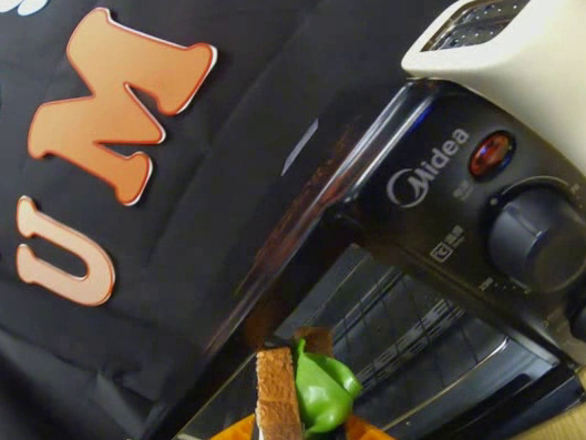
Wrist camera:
What is the distance between the camera and point (243, 50)?
Approx. 0.494 meters.
How far would I have to move to get from point (162, 123) to point (577, 112) in a straight line?
Approx. 0.559 meters.
what depth is point (451, 395) at
Approx. 0.186 meters.
Now determine: point (445, 178) or point (162, 123), which is farther from the camera?
Point (162, 123).
Let me know the depth of point (125, 323).
Approx. 0.767 meters.
Please tell me whether point (253, 68) or point (577, 112) is farther from the camera.
Point (253, 68).
What's the straight distance from point (445, 178) over to point (125, 323)?
Approx. 0.853 meters.
